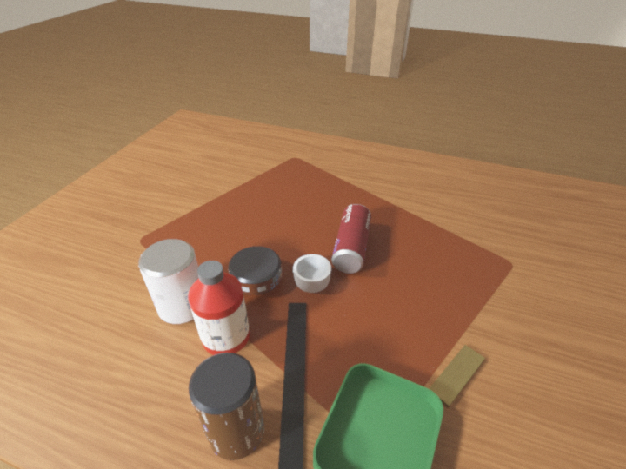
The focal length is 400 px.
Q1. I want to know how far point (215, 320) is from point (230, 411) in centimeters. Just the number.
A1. 14.2

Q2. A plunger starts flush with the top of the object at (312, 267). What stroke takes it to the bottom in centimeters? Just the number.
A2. 2.6

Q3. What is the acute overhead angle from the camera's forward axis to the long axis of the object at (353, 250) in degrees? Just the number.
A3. 12

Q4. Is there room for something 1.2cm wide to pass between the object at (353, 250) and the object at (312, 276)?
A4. no

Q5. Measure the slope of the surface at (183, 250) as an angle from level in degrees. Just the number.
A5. 0

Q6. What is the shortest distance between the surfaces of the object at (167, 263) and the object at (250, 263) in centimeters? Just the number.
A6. 4.4

